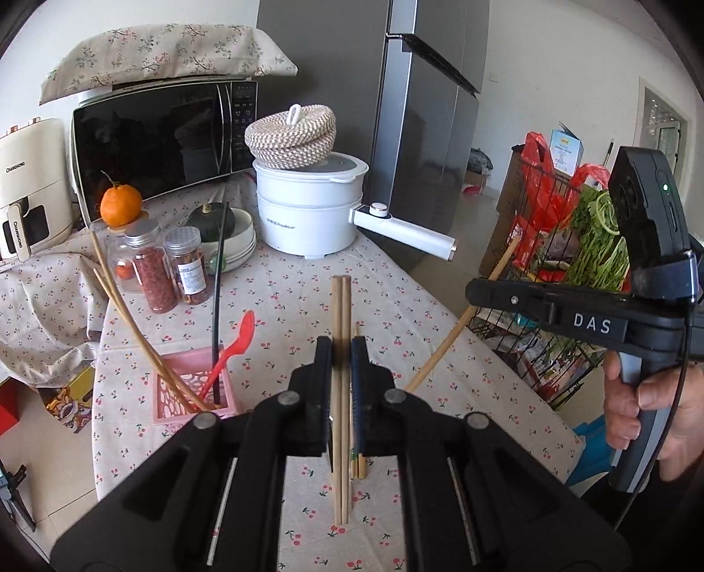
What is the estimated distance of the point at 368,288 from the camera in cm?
49.3

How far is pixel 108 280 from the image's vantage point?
15.1 cm

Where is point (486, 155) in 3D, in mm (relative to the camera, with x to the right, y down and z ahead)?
(1482, -1226, 2245)

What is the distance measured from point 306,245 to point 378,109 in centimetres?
37.8

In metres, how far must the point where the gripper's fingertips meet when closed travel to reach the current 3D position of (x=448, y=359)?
0.301

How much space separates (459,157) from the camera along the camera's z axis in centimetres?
102.5

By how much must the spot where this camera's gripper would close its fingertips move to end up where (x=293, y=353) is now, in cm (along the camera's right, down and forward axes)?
(-6.4, 7.2, 23.2)

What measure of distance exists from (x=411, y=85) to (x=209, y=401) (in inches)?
27.40

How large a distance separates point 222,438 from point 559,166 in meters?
1.165

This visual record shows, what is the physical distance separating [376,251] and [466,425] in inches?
21.53

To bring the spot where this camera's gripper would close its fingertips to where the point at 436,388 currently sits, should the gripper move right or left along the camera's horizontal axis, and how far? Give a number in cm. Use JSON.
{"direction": "right", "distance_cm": 13.0}

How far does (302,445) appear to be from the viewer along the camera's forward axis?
0.066m

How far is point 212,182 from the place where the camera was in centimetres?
62.0

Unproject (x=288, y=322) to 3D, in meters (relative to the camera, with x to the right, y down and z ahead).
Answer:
(-0.079, 0.071, 0.408)

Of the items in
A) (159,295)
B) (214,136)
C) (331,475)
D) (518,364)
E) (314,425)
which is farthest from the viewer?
(214,136)

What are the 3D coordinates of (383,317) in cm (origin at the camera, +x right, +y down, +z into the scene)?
(7.2, 6.7, 43.7)

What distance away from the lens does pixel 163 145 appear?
0.433m

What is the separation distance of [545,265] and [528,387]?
20.0 centimetres

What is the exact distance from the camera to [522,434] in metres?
0.251

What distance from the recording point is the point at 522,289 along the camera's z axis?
13.5cm

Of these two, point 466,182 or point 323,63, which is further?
point 466,182

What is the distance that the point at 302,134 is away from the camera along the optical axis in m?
0.392

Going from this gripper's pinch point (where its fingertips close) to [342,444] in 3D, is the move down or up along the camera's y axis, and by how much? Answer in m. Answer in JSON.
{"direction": "down", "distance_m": 0.046}

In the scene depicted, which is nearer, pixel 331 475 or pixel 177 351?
pixel 331 475

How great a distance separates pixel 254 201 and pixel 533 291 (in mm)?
749

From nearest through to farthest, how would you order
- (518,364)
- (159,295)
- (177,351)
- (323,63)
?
(177,351), (159,295), (518,364), (323,63)

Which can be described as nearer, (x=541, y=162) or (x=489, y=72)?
(x=541, y=162)
